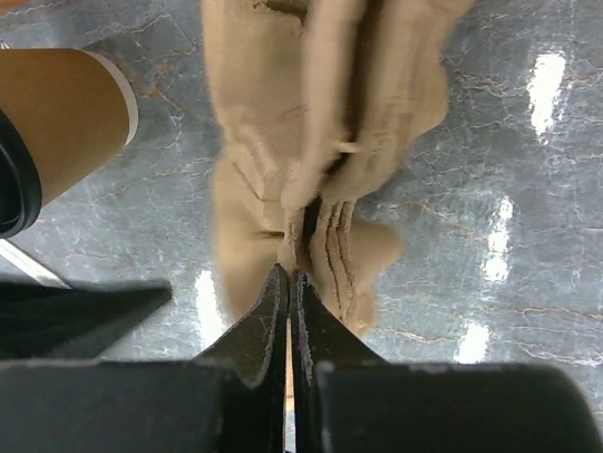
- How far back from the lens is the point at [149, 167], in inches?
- 10.9 inches
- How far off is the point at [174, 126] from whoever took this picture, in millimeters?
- 254 millimeters
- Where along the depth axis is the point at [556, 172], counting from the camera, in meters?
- 0.193 meters
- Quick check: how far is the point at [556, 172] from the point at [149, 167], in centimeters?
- 22.6 centimeters
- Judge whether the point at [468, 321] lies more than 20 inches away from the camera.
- no
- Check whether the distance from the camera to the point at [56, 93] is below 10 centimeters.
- no
